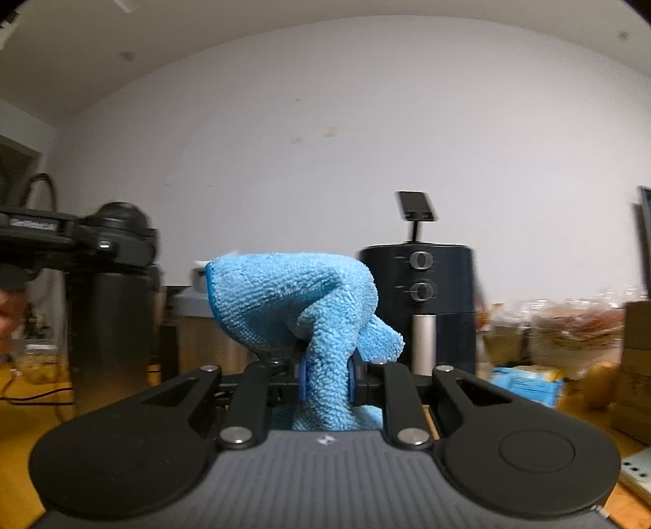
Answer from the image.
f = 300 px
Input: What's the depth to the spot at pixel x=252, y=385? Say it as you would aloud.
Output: eight centimetres
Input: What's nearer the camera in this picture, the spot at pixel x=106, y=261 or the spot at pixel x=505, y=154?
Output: the spot at pixel x=106, y=261
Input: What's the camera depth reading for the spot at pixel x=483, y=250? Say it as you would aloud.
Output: ninety-two centimetres
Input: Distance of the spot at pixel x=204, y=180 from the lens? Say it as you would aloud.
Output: one hundred eighteen centimetres
